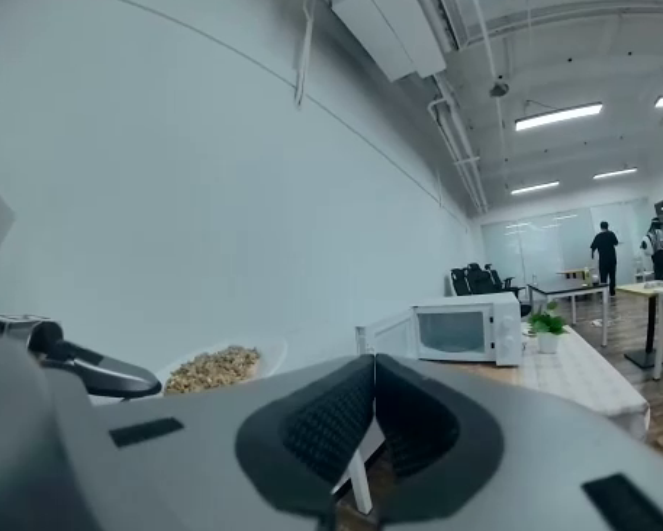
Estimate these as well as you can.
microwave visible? yes
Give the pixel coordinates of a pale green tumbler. pale green tumbler not found
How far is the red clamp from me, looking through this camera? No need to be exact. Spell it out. red clamp not found
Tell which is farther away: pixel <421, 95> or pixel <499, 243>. pixel <499, 243>
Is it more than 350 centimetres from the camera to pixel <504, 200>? yes
